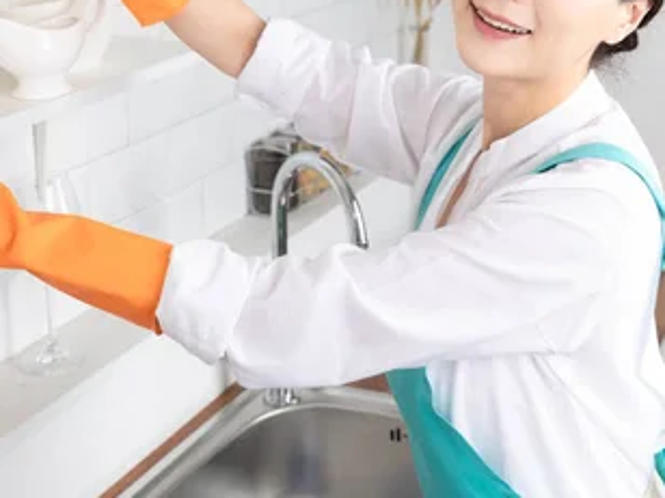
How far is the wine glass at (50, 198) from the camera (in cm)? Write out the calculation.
Opposite edges: (47, 120), (45, 374)
True size ≈ 31.0 cm
Apparent size = √((47 - 45)² + (374 - 120)²) = 254 px
Focal length ≈ 1320 px
Depth = focal length × true size / apparent size = 1320 × 31.0 / 254 = 161.1 cm
